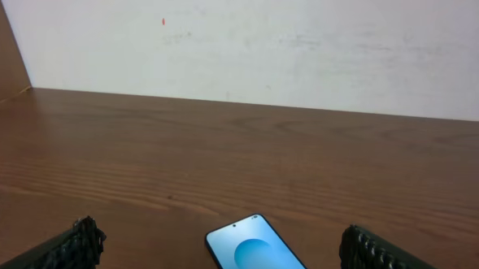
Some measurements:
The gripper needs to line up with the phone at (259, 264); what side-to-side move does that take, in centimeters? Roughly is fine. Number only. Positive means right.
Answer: +4
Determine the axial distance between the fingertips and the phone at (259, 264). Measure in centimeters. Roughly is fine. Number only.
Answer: 11
